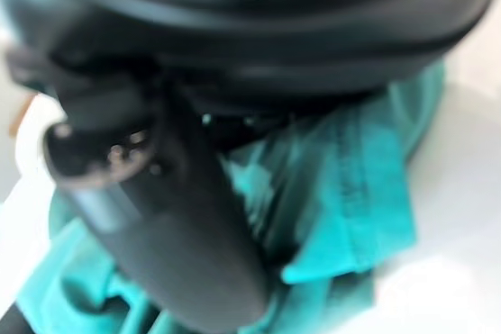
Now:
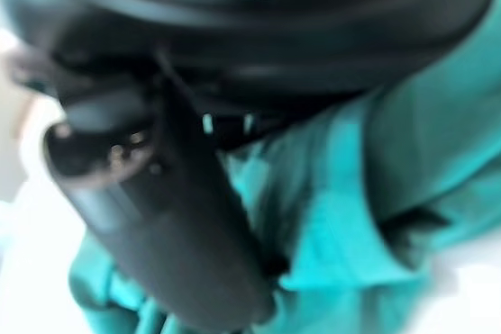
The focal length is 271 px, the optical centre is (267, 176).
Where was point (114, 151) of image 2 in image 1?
on the gripper
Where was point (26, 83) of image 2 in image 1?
on the gripper
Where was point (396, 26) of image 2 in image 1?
on the gripper
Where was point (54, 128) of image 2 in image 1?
on the gripper
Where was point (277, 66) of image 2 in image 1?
on the gripper
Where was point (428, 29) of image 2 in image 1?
on the gripper
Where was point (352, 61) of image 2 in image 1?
on the gripper
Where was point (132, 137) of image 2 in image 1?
on the gripper
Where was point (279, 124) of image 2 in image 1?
on the gripper
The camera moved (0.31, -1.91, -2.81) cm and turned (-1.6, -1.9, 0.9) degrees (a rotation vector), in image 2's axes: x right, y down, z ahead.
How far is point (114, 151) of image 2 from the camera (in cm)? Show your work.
In image 1: it moves with the camera, so can't triangulate
Estimated depth ≈ 5.5 cm
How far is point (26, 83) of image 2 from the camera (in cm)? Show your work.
In image 1: it moves with the camera, so can't triangulate
Estimated depth ≈ 6.0 cm
